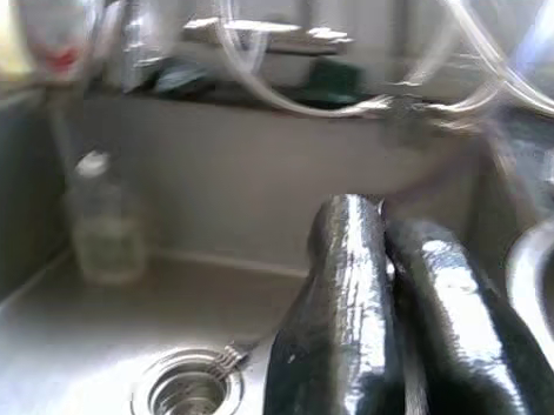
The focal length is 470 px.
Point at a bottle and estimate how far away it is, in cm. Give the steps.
Location: (106, 227)
Endpoints: (73, 224), (136, 212)
Span in the image = √((136 - 73)² + (224 - 212)²) = 64 px
Actual span ≈ 7.6 cm
Depth = focal length × actual span / span in the image = 470 × 7.6 / 64 = 55.8 cm
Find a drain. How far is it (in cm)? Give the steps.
Location: (185, 392)
Endpoints: (133, 395), (241, 395)
Span in the image = 241 - 133 = 108 px
Actual span ≈ 10.6 cm
Depth = focal length × actual span / span in the image = 470 × 10.6 / 108 = 46.1 cm
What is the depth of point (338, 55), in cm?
50.6
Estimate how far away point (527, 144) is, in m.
0.42
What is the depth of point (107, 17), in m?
0.56
